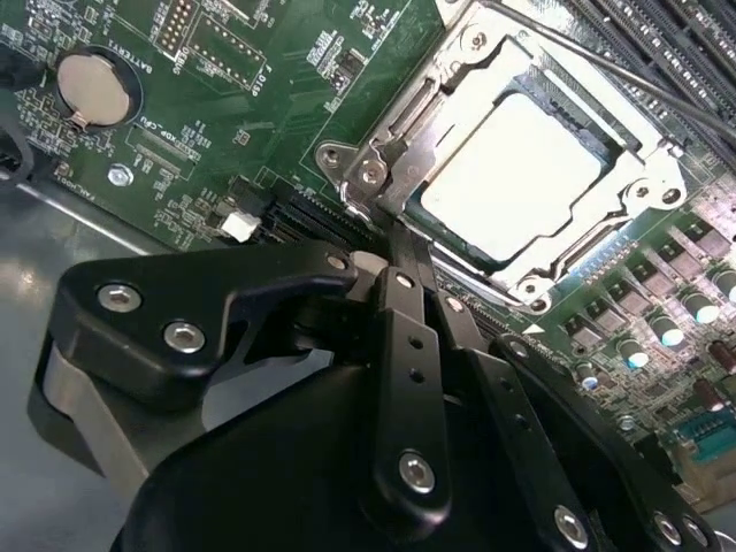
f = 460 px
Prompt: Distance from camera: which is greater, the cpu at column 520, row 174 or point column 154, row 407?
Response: The cpu at column 520, row 174 is farther.

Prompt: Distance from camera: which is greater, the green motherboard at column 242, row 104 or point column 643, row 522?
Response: The green motherboard at column 242, row 104 is farther.

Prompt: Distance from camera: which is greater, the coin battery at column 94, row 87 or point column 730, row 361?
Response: Point column 730, row 361 is farther.

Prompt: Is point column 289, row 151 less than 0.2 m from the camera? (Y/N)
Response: Y

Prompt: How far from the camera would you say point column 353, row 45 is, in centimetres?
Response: The depth is 12.6 cm.

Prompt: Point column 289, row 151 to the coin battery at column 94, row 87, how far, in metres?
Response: The distance is about 0.057 m.

